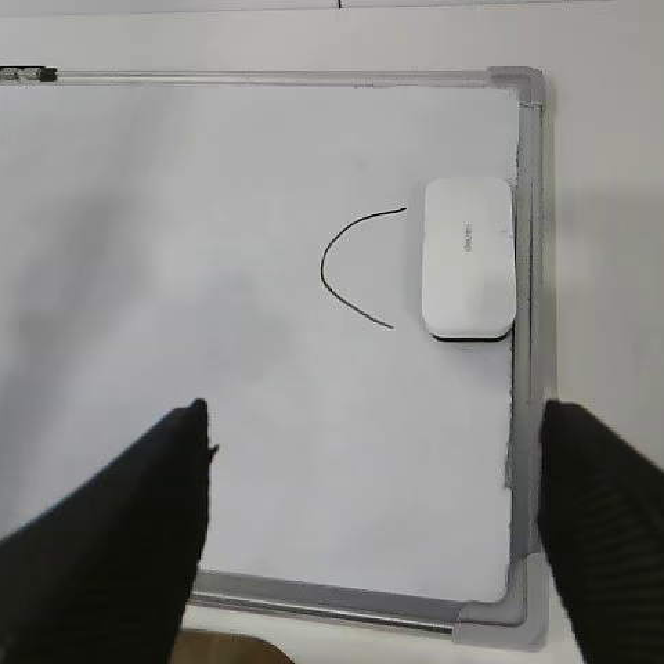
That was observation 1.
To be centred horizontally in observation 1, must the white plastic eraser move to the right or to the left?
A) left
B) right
A
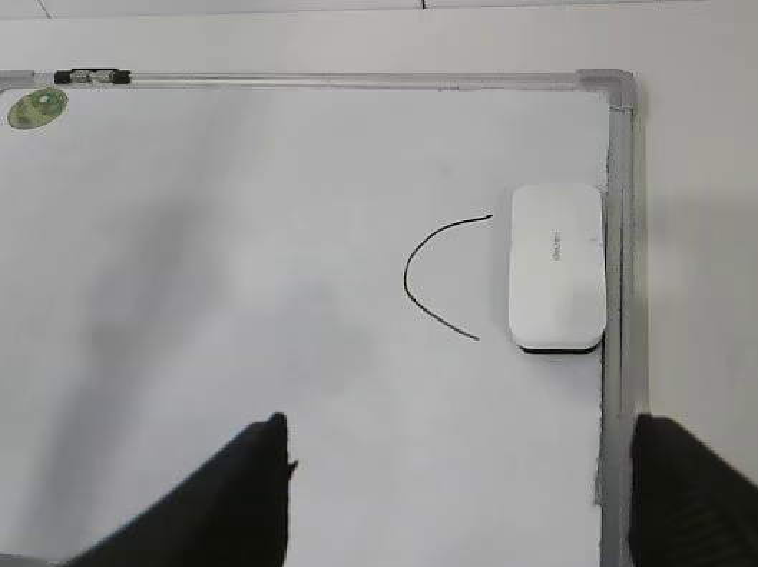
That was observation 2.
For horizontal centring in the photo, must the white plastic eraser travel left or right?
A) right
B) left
B
